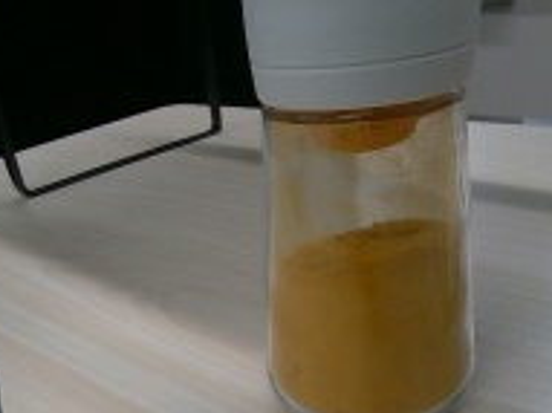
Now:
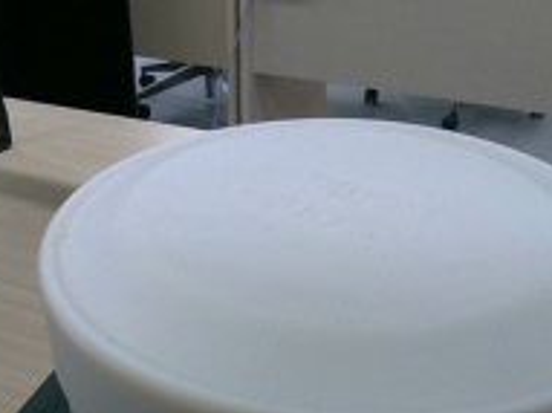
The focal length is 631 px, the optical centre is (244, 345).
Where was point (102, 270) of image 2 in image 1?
out of view
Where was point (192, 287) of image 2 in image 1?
out of view
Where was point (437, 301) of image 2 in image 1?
out of view
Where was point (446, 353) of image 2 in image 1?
out of view
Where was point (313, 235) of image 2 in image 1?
out of view
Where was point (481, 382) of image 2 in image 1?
out of view
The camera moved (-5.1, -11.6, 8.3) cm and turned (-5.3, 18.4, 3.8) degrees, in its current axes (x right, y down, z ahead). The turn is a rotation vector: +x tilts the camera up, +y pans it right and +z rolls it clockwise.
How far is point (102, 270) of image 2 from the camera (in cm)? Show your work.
In image 1: out of view, so can't triangulate
Estimated depth ≈ 6.4 cm
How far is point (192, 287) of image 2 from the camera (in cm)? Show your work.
In image 1: out of view, so can't triangulate
Estimated depth ≈ 6.2 cm
